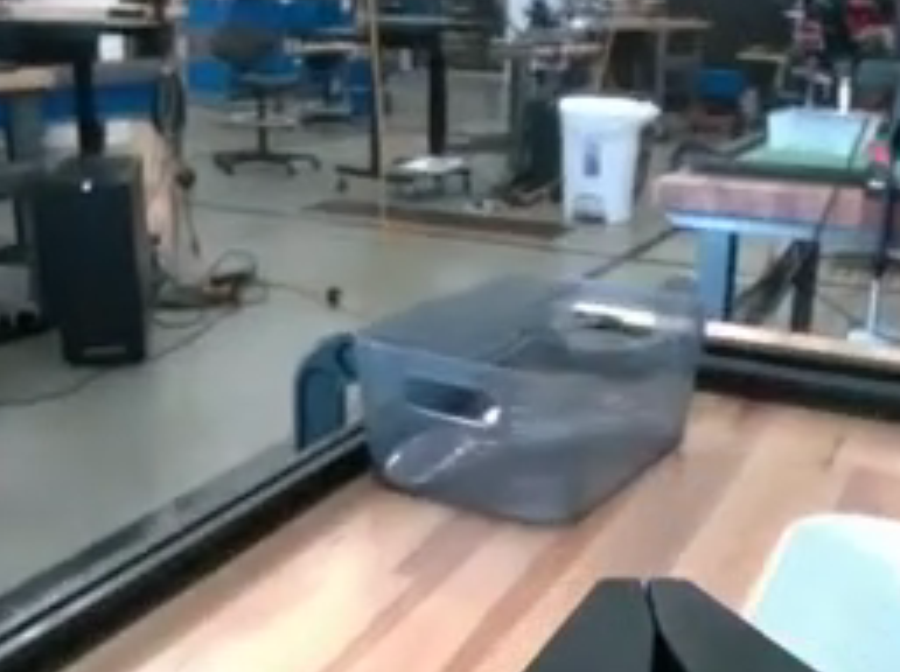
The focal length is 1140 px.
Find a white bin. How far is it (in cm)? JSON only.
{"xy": [604, 124], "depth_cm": 500.4}
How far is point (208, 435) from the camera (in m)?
3.022
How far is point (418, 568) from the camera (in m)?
0.523
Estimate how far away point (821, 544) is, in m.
0.392
